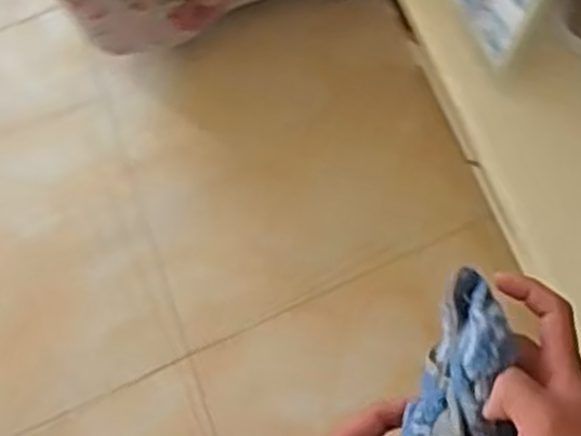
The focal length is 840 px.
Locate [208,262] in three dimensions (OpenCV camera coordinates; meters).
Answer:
(-0.140, 0.077, 1.670)

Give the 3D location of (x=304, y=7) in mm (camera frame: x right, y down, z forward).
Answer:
(31, -443, 1769)

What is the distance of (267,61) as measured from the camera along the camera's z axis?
1788mm

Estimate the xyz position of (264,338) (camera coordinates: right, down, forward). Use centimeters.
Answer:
(-3.6, 21.5, 163.4)

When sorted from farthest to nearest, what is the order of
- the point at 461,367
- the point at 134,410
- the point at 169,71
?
the point at 169,71
the point at 134,410
the point at 461,367

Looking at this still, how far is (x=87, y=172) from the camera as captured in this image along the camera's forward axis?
1764 millimetres

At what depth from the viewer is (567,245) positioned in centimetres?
104.7

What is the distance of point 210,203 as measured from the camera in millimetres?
1743

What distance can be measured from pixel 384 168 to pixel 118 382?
23.59 inches

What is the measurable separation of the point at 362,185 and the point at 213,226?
29.4 cm

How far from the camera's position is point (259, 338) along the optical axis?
1.64 metres

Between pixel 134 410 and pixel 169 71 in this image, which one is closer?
pixel 134 410

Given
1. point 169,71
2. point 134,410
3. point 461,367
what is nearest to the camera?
point 461,367

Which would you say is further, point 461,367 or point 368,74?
point 368,74

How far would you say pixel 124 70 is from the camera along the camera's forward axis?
177.5 cm

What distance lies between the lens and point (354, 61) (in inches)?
68.28

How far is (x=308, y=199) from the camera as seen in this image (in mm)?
1693

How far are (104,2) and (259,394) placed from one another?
740 millimetres

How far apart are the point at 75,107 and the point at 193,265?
1.317 ft

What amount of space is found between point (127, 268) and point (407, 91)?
2.013 feet

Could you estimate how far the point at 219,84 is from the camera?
179.4 centimetres

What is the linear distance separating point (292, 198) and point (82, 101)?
1.480 ft
